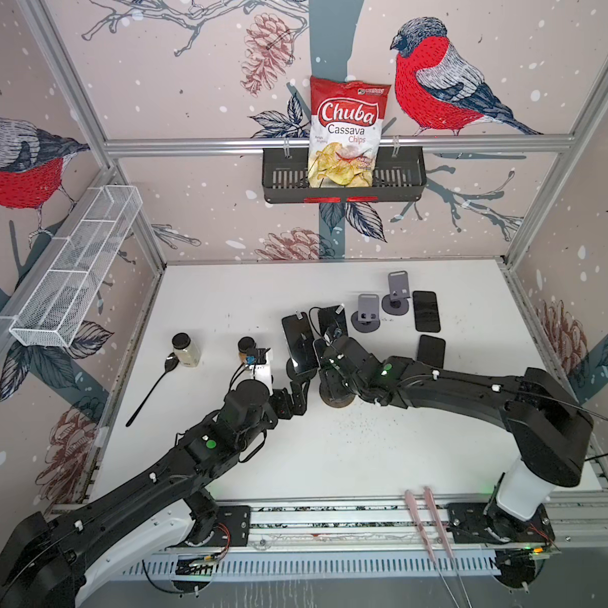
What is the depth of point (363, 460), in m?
0.839
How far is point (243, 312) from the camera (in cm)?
110.5
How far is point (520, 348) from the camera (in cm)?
102.3
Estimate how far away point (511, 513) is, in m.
0.625
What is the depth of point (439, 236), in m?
1.222
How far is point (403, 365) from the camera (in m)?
0.639
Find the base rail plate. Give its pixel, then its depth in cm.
(444, 535), 71.5 cm
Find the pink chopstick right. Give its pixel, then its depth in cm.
(428, 496), 79.5 cm
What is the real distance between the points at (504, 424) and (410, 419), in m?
0.438
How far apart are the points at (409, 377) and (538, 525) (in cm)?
47.5
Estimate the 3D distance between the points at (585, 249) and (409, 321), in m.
0.473
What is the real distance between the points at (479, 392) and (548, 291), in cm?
78.6
